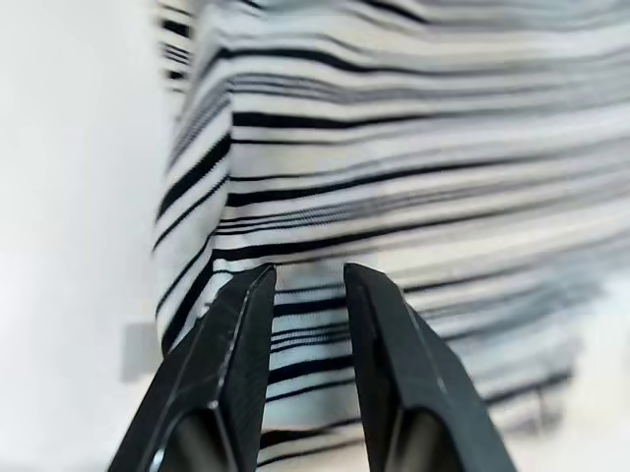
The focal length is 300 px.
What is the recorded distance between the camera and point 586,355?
0.121 meters

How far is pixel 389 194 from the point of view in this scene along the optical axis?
11.1cm

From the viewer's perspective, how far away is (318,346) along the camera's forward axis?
0.335 ft

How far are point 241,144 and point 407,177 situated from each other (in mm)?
62

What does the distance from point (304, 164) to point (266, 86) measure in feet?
0.103

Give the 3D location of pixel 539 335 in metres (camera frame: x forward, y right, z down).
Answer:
(0.117, 0.088, 0.032)

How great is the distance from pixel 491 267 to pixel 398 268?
3.8 cm

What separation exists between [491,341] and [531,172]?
7.2cm

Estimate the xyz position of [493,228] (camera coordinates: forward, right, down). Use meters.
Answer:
(0.118, 0.071, -0.010)

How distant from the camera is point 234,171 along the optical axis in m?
0.103

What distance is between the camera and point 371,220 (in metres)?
0.108

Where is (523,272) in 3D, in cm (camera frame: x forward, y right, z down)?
(11.8, 8.3, 0.8)

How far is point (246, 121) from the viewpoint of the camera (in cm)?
10.5

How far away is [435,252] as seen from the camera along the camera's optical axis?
0.112m

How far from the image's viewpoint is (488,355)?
112 millimetres

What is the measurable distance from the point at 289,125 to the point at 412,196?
5.2 cm

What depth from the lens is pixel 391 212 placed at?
110mm

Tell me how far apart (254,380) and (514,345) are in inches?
3.94
